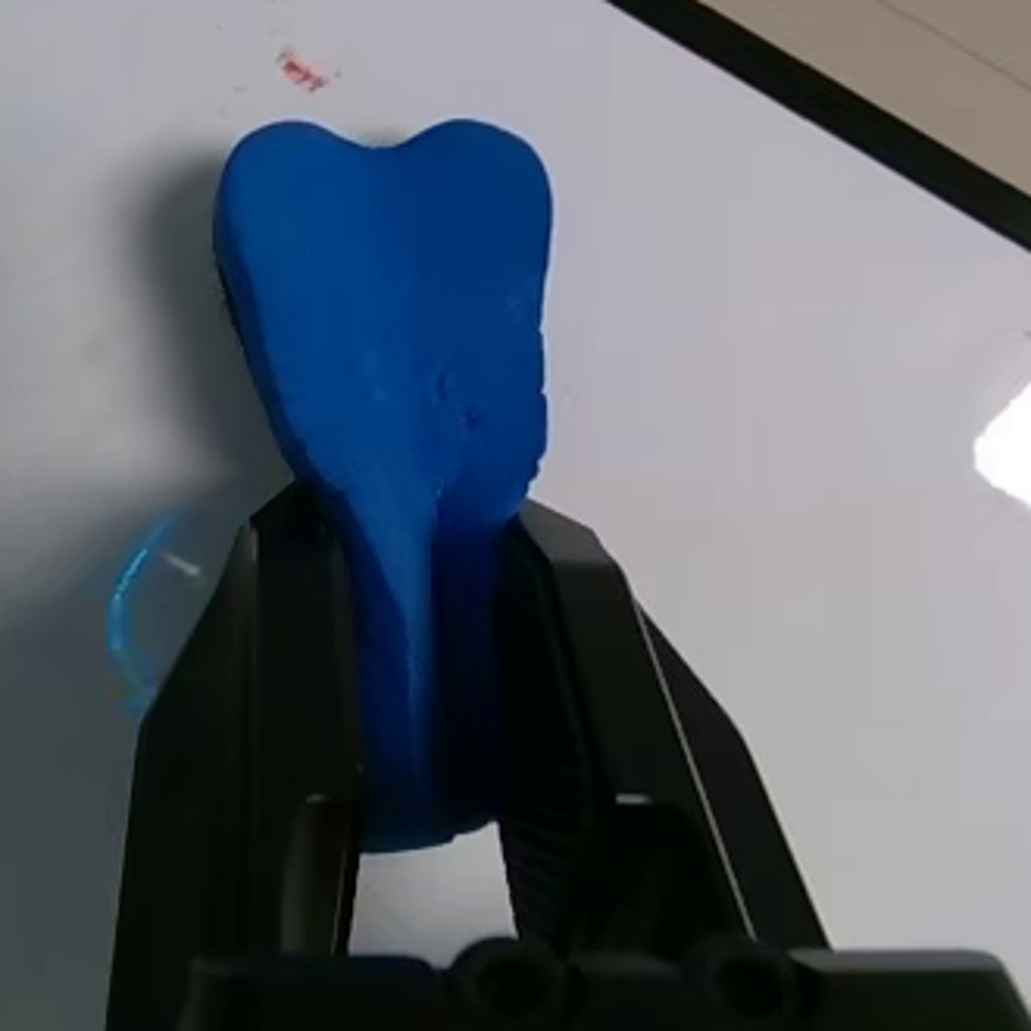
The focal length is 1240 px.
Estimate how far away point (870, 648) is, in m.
0.171
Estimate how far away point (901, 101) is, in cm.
17.8
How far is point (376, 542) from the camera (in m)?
0.116
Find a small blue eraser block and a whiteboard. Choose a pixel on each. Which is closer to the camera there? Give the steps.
Small blue eraser block: at (376, 432), depth: about 12.1 cm
Whiteboard: at (848, 404), depth: about 17.4 cm
Depths: 12.1 < 17.4
Answer: small blue eraser block
